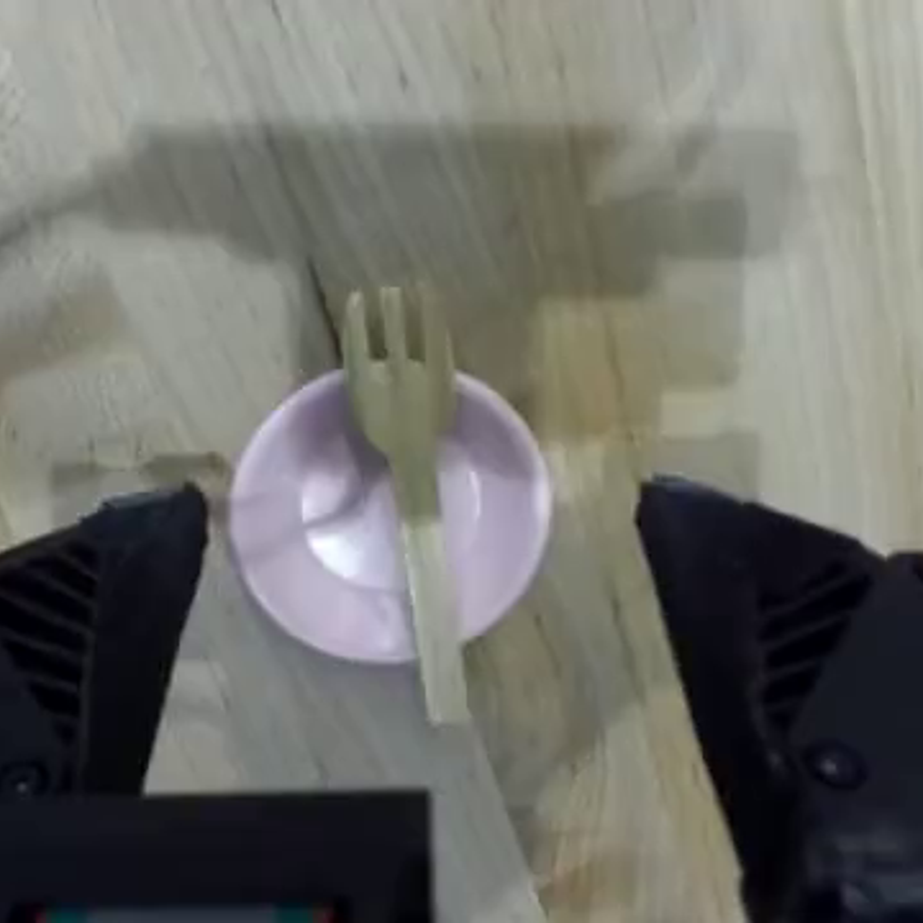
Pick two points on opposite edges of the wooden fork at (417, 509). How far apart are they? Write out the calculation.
Real size ≈ 11.2 cm
Endpoints: (388, 287), (446, 722)
Size in pixels = √((446 - 388)² + (722 - 287)²) = 439 px
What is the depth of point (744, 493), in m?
0.26
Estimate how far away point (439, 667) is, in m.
0.24
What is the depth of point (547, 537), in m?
0.25
